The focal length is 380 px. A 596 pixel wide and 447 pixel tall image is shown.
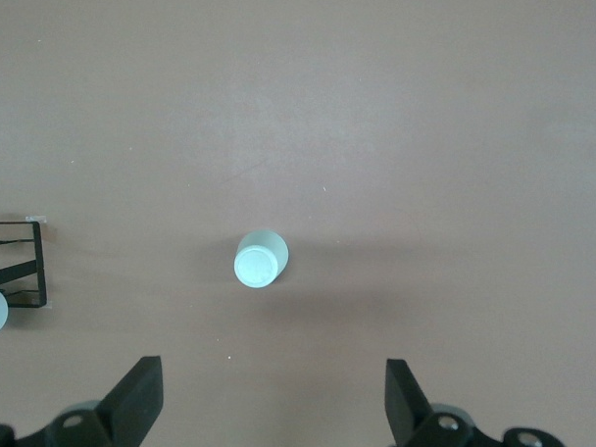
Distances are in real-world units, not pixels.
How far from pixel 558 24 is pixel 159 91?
56.3 centimetres

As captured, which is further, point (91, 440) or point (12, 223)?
point (12, 223)

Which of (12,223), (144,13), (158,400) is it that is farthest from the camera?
(12,223)

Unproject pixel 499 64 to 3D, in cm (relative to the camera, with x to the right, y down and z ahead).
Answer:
(28.2, -22.3, 52.6)

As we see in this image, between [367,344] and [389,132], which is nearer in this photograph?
[389,132]

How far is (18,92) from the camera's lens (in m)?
0.55

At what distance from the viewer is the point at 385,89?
0.53m

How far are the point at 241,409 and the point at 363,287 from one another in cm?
27.5

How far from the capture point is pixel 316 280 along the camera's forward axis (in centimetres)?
57.0

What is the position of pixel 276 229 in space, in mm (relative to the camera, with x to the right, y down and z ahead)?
(-31, 10, 562)

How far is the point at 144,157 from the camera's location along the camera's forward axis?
554 millimetres

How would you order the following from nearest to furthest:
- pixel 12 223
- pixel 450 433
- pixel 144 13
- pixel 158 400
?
pixel 450 433 < pixel 158 400 < pixel 144 13 < pixel 12 223

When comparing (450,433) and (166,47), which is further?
(166,47)

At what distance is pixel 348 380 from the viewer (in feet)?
1.93

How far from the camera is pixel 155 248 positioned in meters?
0.57

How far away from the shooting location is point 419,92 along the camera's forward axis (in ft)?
1.75

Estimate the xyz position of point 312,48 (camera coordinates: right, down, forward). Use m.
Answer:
(0.020, -0.244, 0.530)

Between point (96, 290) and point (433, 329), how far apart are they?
1.706 feet

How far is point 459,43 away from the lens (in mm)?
524

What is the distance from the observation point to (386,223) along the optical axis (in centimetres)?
55.6

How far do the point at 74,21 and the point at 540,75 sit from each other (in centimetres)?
65.8

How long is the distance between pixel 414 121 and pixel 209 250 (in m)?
0.35

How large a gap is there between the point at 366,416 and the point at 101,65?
0.66m
